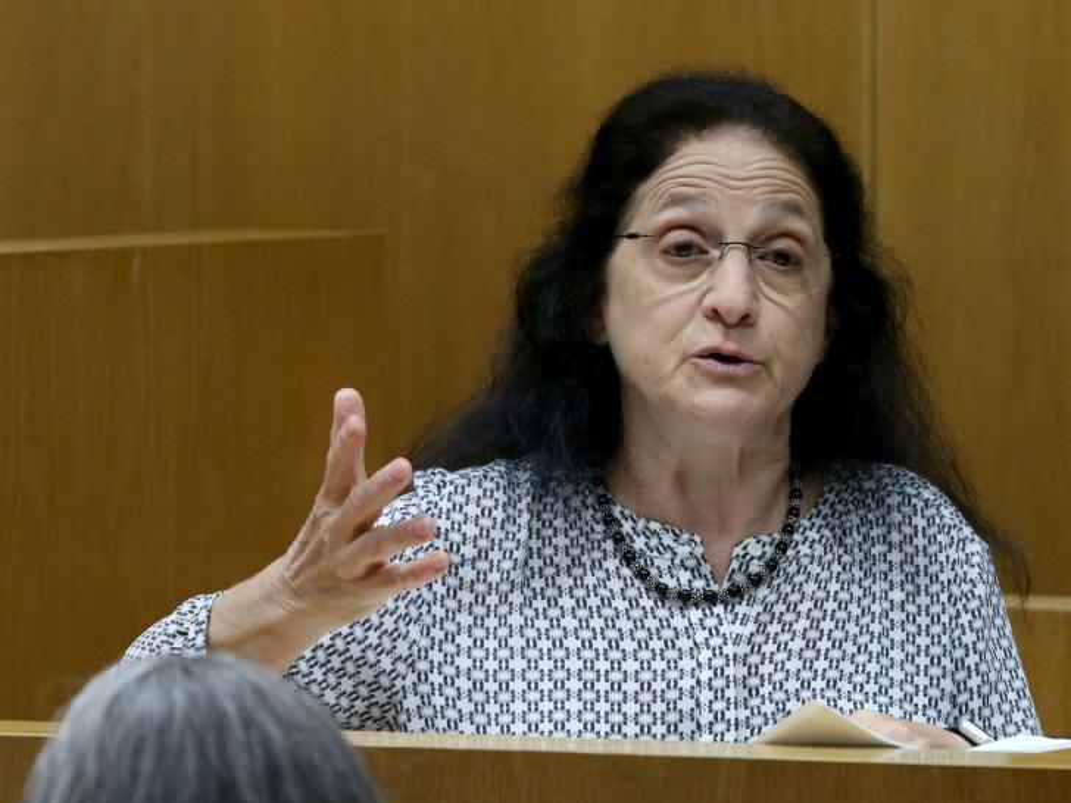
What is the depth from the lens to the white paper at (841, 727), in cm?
551.9
